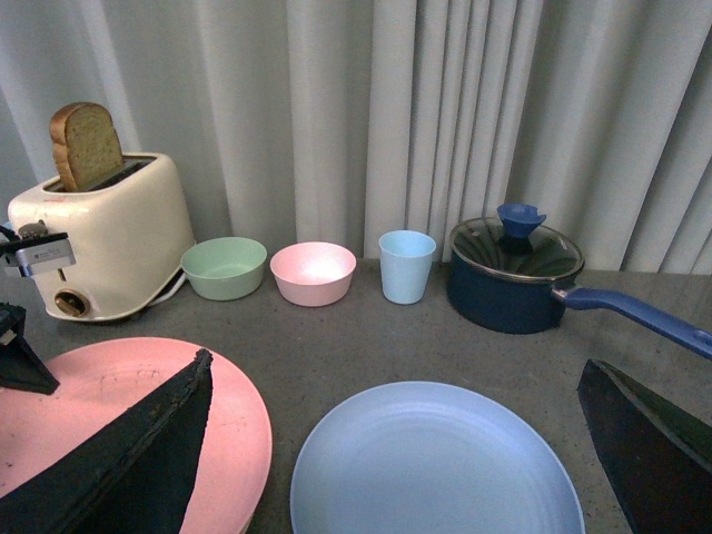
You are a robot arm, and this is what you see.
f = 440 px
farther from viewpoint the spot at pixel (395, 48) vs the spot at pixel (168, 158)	The spot at pixel (168, 158)
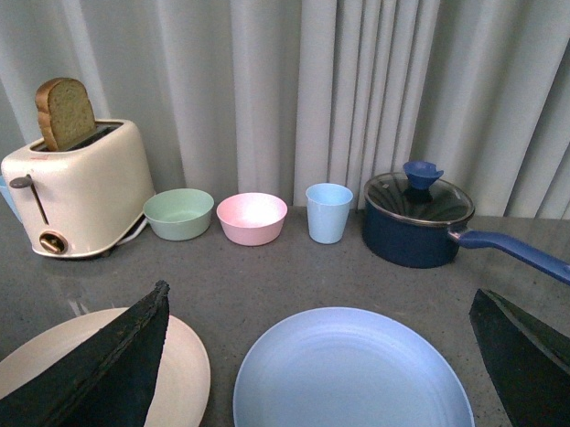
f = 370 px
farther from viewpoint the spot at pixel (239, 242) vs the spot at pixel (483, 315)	The spot at pixel (239, 242)
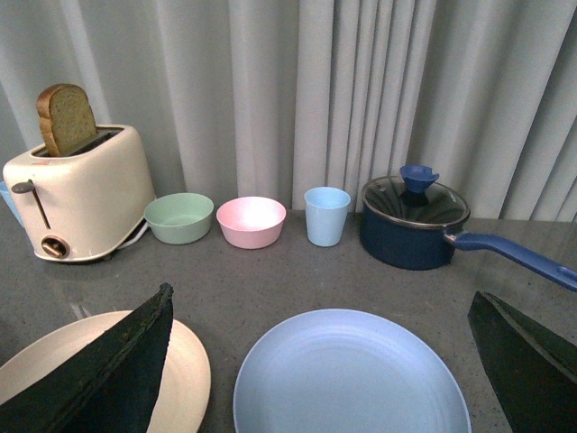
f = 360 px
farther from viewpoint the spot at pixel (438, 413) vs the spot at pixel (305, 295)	The spot at pixel (305, 295)
